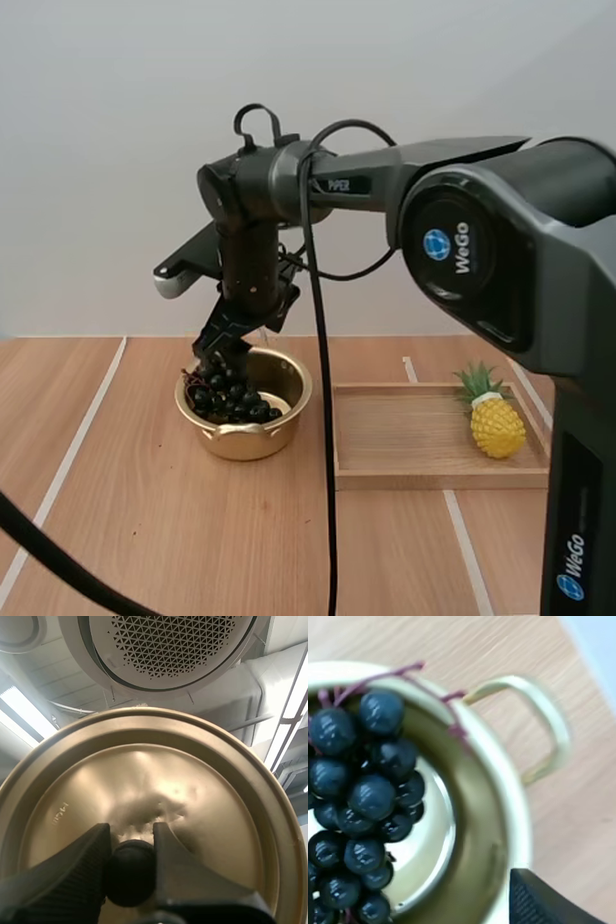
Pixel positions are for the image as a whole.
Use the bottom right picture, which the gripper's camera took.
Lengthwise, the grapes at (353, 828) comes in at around 0.016 m.
